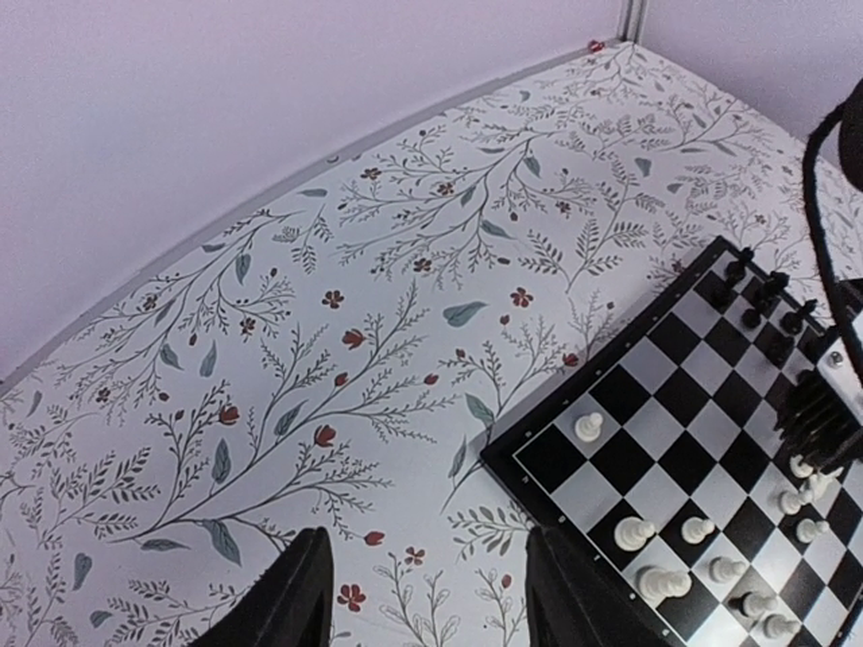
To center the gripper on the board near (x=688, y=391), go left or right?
Should be right.

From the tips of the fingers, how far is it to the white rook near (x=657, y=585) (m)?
0.198 m, roughly.

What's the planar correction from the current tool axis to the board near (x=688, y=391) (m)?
To center the board near (x=688, y=391) on the tool axis, the gripper moves 0.172 m to the right and 0.073 m down.

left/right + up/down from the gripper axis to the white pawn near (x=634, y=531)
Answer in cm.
It's 11.6 cm to the right and 11.7 cm down in the gripper's frame.

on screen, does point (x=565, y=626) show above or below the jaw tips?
In the 2D image, point (x=565, y=626) is below the jaw tips.

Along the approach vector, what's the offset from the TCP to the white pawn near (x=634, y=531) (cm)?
8.7 cm or so.

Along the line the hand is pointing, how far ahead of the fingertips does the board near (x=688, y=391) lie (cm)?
16.0 cm more.

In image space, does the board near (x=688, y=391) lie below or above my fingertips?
In the photo, the board near (x=688, y=391) is above the fingertips.

